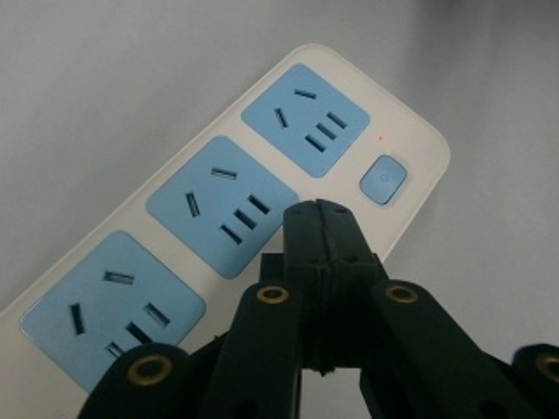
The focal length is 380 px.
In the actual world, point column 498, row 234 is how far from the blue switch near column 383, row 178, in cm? 7.1 cm.
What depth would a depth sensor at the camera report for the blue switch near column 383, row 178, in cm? 12.5 cm.
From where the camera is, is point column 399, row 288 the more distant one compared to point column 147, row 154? No.
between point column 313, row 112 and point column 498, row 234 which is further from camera Point column 498, row 234.
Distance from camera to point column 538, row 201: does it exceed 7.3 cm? Yes.
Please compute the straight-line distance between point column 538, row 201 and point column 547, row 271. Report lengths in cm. 3.2 cm.
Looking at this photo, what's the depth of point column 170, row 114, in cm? 15.3 cm.
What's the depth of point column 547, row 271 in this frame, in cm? 15.8 cm.
